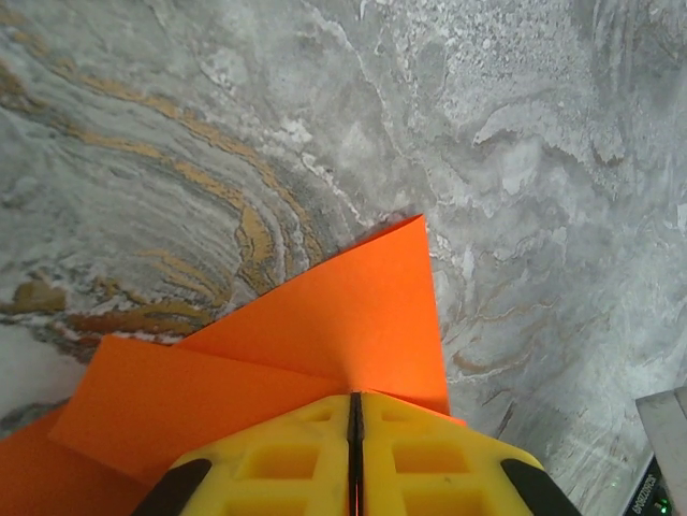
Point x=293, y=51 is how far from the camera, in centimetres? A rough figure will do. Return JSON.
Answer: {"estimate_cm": 7}
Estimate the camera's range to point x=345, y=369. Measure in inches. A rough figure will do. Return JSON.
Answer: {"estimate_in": 4}
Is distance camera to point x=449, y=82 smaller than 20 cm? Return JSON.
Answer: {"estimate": true}
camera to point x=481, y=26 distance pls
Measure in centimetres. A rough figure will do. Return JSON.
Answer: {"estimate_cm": 10}
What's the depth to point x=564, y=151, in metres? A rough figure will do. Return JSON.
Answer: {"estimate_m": 0.15}
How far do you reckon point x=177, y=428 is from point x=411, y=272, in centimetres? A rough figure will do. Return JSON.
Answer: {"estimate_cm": 6}
